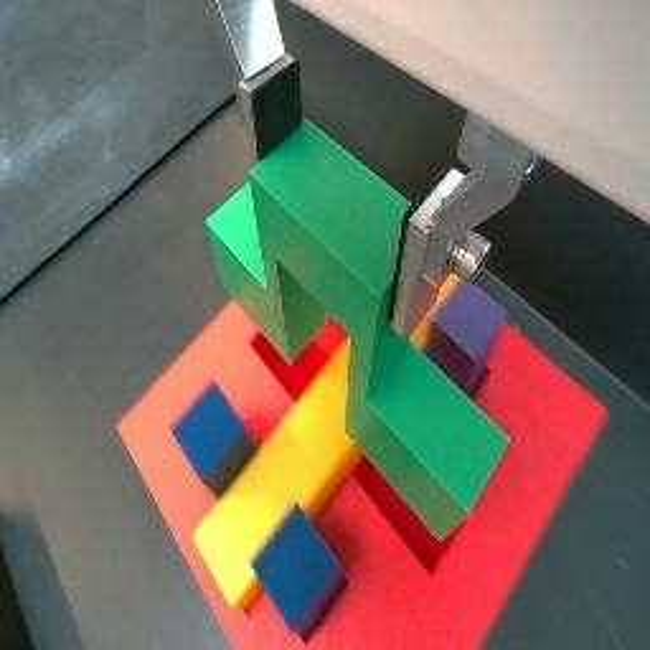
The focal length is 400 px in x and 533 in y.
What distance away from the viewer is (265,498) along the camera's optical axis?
0.717 feet

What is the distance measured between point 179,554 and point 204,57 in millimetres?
406

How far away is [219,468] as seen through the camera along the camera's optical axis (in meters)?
0.207

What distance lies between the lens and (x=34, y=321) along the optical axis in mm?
389

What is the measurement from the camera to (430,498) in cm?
17.2

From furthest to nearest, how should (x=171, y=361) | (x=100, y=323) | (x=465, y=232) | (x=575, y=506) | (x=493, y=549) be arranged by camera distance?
(x=100, y=323)
(x=171, y=361)
(x=575, y=506)
(x=493, y=549)
(x=465, y=232)

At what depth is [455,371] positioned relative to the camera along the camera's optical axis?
22.7cm

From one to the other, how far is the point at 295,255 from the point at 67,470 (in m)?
0.286

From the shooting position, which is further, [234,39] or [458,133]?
[458,133]

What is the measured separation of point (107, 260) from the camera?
40.9 cm

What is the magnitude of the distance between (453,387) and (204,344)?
0.188 meters

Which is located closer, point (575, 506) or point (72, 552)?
point (575, 506)

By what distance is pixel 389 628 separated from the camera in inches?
8.35

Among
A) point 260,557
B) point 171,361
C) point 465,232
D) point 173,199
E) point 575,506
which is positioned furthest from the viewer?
point 173,199

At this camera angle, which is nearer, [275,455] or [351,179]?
[351,179]

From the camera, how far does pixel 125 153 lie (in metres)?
0.437

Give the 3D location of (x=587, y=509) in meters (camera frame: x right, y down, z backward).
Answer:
(0.187, 0.096, -0.272)

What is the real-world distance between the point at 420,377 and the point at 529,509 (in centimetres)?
11.2

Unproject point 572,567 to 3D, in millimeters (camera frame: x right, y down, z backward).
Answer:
(169, 121, -260)

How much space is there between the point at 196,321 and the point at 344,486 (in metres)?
0.194

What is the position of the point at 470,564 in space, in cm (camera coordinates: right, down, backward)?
(8.5, 10.1, -21.9)

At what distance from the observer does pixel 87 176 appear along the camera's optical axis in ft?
1.389

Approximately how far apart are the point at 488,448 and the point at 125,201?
1.385ft
